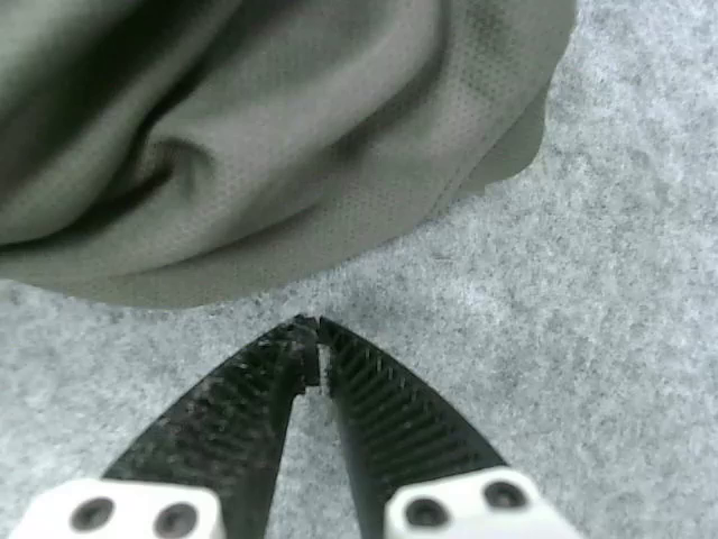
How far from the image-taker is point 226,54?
97 mm

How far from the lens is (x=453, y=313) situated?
144mm

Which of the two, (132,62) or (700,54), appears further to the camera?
(700,54)

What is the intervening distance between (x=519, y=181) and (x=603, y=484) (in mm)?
90

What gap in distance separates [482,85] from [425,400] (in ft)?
0.211

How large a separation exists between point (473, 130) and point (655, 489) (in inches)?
4.70

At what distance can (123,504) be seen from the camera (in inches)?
2.77

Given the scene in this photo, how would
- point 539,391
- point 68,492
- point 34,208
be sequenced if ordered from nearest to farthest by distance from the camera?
1. point 68,492
2. point 34,208
3. point 539,391

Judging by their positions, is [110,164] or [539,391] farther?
[539,391]

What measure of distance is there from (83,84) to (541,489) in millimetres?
147

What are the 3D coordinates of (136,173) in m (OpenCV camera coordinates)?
(-0.042, -0.017, 0.100)

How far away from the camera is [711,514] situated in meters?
0.149

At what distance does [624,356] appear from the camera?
0.486 feet

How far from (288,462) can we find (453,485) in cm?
7.1

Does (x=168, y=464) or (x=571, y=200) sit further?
(x=571, y=200)

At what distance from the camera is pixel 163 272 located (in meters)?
0.117

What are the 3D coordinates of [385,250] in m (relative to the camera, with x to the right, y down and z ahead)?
(0.009, -0.003, 0.142)

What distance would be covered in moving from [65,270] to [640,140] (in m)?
0.156

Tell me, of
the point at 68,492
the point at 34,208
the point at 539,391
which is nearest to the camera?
the point at 68,492

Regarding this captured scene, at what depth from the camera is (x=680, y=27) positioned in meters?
0.150

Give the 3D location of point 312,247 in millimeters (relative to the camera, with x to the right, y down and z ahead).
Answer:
(-10, -3, 124)

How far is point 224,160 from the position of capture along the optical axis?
9.2cm

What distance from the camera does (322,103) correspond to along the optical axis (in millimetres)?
95
